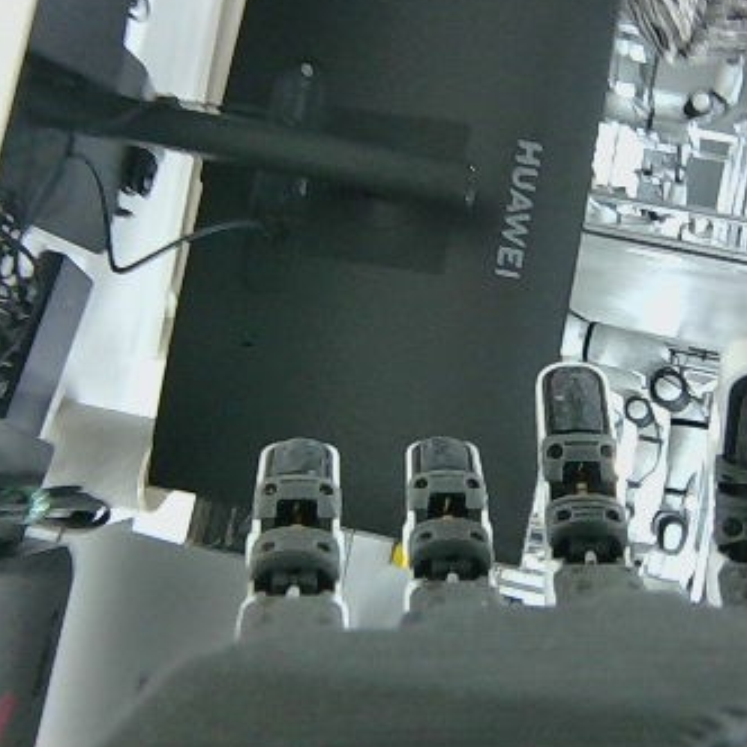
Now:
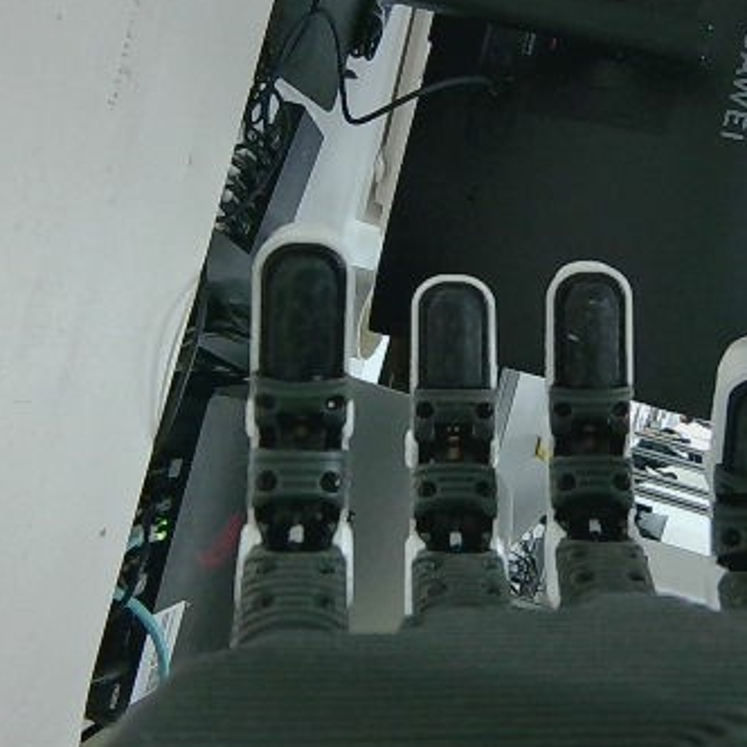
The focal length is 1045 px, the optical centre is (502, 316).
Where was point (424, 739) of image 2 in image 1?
on the gripper
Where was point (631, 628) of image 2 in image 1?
on the gripper
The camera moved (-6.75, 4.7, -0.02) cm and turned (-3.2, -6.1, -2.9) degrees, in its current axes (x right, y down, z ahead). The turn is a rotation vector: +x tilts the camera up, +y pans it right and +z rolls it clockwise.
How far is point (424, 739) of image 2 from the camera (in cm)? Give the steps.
Match in image 1: it moves with the camera, so can't triangulate
Estimated depth ≈ 7.8 cm
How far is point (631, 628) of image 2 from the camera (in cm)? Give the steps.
Match in image 1: it moves with the camera, so can't triangulate
Estimated depth ≈ 9.0 cm
